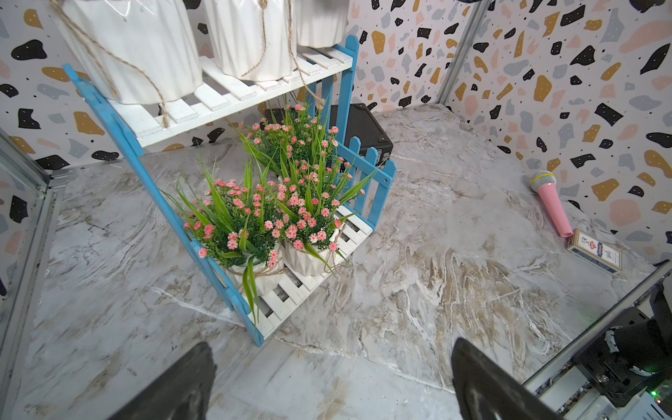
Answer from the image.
Range to the rack at (136, 130), in centimetres? Return JSON. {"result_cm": 18.5}
For the rack at (136, 130), give the up-or-down offset from the gripper's boresight in the wrist image. (Unit: centimetres) Return JSON. Use signs: + is down. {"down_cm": -6.2}
What's the move from fingertips to the neighbour pot at (143, 31), per gripper axis, in centimetres? Return JSON. Use signs: + is right and down and forward. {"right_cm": -13.9, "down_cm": -12.5, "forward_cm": 15.1}
